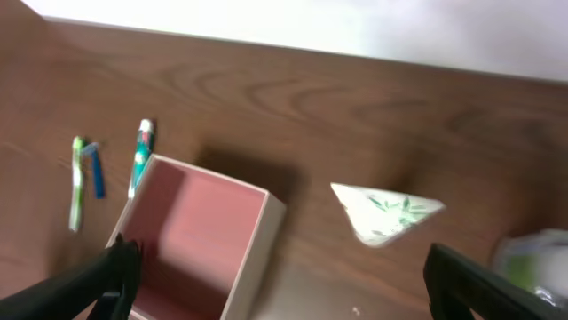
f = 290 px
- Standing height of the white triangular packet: 203 mm
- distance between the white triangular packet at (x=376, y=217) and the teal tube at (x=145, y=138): 442 mm
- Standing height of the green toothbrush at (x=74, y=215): 20 mm
